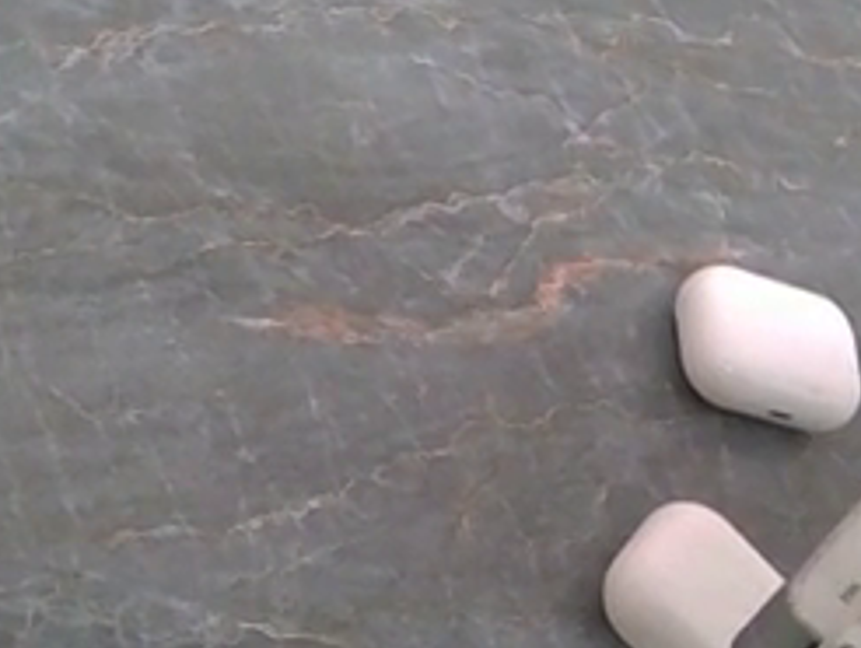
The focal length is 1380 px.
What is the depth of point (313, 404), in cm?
33.4
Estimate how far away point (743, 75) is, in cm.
48.6
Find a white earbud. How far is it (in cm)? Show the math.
Pixel: (768, 352)
Edges: (746, 416), (790, 286)
Apparent size = √((790 − 746)² + (416 − 286)²) = 137 px
Real size ≈ 4.2 cm
Distance from the camera = focal length × real size ÷ apparent size = 1380 × 4.2 ÷ 137 = 42.3 cm
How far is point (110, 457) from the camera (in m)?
0.302
